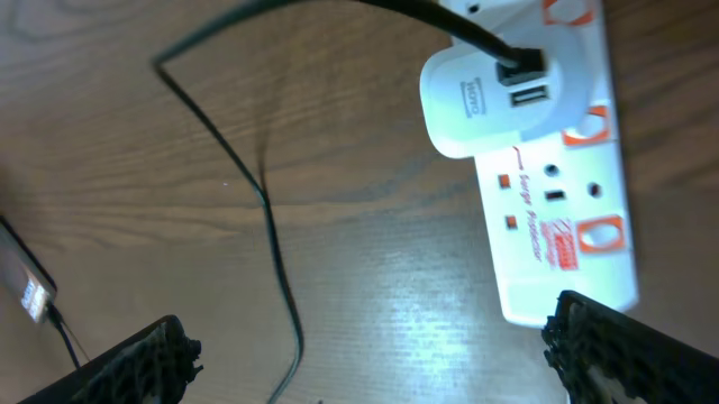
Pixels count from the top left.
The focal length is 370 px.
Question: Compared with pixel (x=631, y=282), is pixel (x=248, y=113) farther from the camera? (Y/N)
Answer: Y

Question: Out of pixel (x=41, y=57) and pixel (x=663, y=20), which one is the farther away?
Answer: pixel (x=41, y=57)

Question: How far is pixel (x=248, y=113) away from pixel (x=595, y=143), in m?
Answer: ~0.23 m

